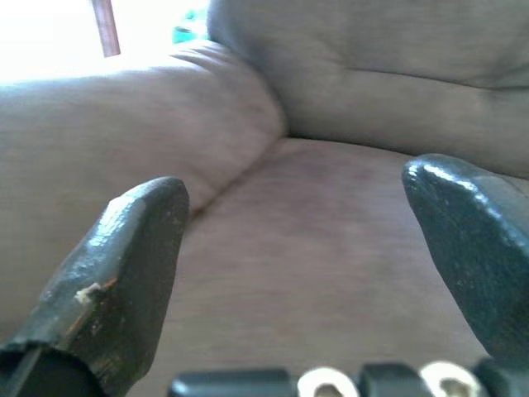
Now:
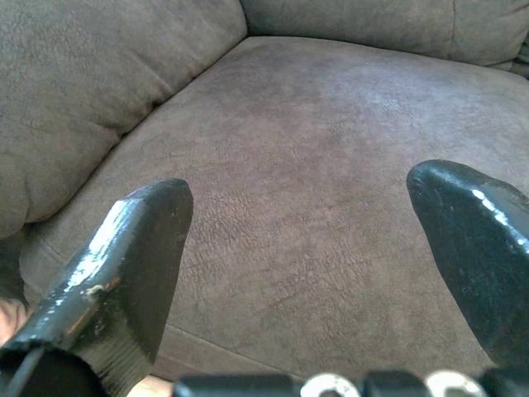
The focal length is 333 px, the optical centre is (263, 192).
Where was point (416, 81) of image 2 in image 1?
hidden
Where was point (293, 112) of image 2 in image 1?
[338, 232]
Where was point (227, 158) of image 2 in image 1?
[273, 284]
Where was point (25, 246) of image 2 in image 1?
hidden
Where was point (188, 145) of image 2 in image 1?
[232, 266]
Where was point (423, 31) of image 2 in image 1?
[458, 142]
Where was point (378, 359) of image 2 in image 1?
out of view
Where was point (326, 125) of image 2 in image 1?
[375, 249]
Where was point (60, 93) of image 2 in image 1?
hidden
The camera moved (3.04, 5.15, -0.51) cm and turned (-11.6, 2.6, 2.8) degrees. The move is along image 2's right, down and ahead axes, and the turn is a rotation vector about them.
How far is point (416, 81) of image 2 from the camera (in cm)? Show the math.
In image 1: hidden, so can't triangulate
Depth ≈ 41.1 cm
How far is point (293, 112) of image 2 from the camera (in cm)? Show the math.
In image 1: (338, 232)
Lens distortion: small
Without the rotation = (338, 232) rotated by (11.6, -2.6, -2.8) degrees = (322, 161)
Shift in y = 161 - 112 = 49 px
Pixels from centre = 161 - 192 = -31 px
Depth = (focal length · move down - pixels from centre · move ahead) / shift = (333 · 5.15 - (-31) · (-0.51)) / 49 = (1714.95 - 15.81) / 49 = 1699.14 / 49 = 34.7 cm
